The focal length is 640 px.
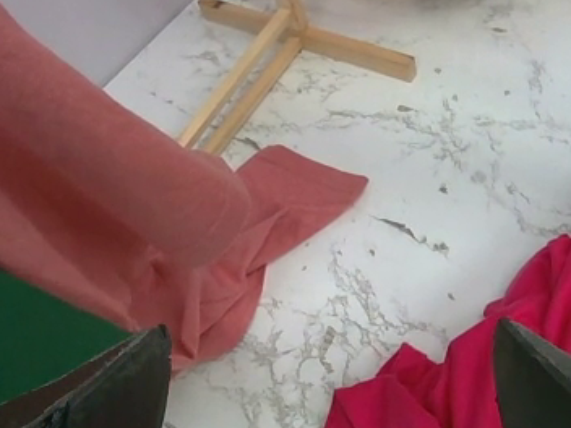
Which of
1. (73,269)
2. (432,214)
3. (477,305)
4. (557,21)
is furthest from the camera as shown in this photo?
(557,21)

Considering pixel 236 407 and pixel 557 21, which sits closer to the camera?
pixel 236 407

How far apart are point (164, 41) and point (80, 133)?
497mm

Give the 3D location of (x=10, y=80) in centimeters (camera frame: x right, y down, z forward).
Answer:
(-10.6, -5.2, 25.9)

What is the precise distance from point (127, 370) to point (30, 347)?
0.593 ft

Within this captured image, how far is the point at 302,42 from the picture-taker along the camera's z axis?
2.227 feet

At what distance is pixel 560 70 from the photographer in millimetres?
581

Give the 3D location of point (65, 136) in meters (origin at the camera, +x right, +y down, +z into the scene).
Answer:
(-0.095, -0.033, 0.289)

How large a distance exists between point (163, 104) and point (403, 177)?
28.4cm

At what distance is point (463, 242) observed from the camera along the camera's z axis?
51.9 cm

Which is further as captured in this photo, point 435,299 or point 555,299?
point 435,299

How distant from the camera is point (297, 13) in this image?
651mm

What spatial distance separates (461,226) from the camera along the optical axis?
52.7 cm

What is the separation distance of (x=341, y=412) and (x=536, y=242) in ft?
0.68

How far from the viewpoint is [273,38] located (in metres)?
0.64

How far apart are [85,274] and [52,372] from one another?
69mm

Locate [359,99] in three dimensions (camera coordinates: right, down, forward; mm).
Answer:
(73, -112, 630)

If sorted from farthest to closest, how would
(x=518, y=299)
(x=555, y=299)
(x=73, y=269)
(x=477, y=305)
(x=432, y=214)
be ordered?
(x=432, y=214), (x=477, y=305), (x=518, y=299), (x=555, y=299), (x=73, y=269)

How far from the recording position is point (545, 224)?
1.660 feet

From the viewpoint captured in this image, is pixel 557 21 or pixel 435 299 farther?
pixel 557 21

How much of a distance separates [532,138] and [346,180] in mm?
169

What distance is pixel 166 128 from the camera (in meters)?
0.68

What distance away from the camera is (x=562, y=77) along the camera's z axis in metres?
0.58
